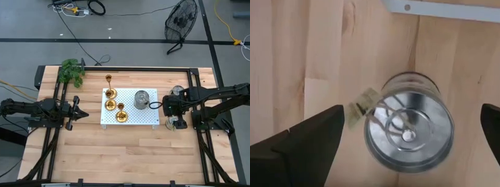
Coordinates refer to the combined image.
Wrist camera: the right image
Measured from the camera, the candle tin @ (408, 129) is 0.17 meters away.
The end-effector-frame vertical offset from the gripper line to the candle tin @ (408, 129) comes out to 0.04 meters down.
